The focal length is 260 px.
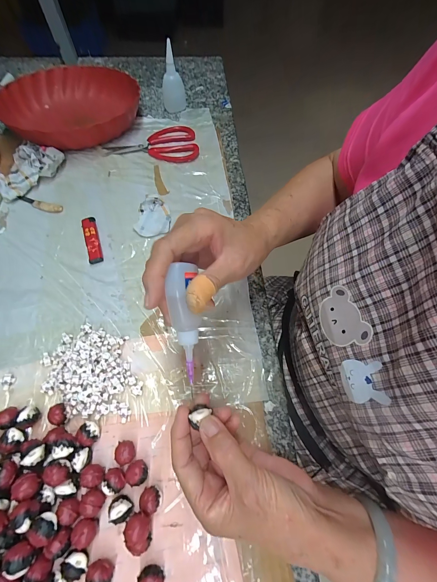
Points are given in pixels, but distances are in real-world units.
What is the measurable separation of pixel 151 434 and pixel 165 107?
0.597 m

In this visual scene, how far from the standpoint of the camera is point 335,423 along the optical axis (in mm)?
253

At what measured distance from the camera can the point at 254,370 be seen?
0.293m

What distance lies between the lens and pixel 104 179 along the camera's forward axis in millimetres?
428

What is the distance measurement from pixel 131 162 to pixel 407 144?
15.80 inches

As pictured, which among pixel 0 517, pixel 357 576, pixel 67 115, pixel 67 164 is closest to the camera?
pixel 357 576

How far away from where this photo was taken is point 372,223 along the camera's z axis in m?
0.212

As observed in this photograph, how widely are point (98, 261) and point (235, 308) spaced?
197 mm

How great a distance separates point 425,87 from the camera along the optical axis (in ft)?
0.630

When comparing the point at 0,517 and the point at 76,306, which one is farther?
the point at 76,306

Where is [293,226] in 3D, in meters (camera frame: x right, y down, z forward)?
(0.085, -0.073, 0.291)

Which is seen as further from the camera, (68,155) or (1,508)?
(68,155)

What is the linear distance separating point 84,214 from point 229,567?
1.442ft

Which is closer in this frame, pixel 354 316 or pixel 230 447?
pixel 230 447

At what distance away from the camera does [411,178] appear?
18.9 cm

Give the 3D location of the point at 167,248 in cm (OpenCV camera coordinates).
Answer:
(-3.5, -3.0, 17.9)

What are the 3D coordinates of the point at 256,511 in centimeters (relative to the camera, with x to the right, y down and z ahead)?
(2.5, 14.8, 17.2)

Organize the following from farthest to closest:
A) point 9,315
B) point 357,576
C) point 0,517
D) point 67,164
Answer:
1. point 67,164
2. point 9,315
3. point 0,517
4. point 357,576

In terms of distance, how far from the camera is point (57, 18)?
56.7 centimetres

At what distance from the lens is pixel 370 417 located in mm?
189

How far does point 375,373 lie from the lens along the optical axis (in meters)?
0.190

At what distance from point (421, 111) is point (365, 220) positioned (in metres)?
0.084

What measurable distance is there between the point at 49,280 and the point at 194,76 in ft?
1.970
